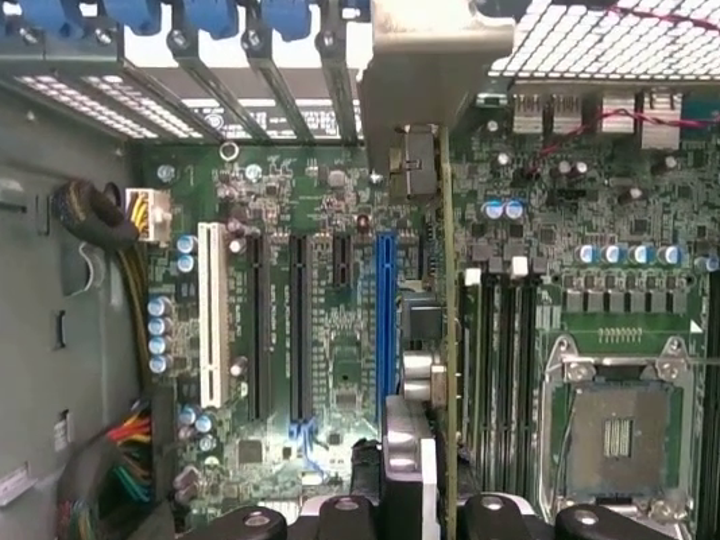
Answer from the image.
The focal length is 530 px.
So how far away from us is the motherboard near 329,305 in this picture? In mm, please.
257
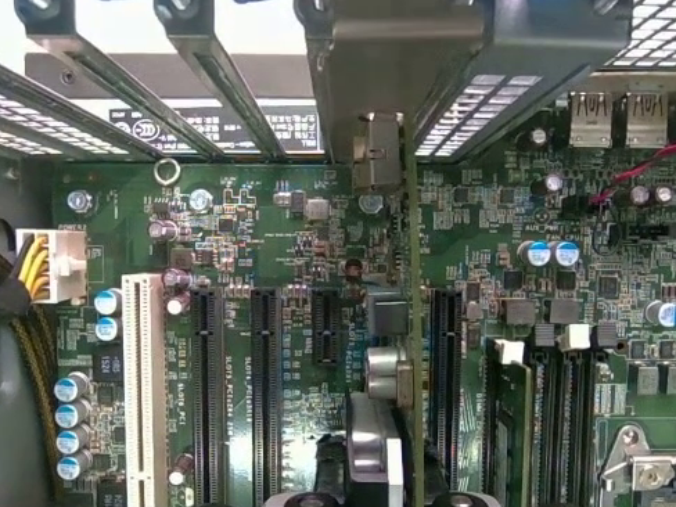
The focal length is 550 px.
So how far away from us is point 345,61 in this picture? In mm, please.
94
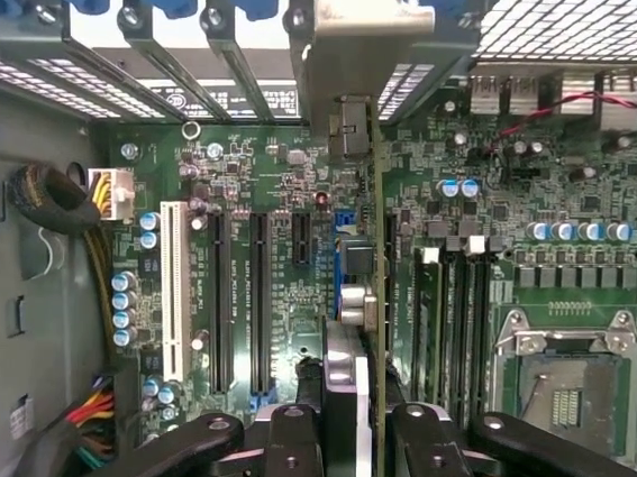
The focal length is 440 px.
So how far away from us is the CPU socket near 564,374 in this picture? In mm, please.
222
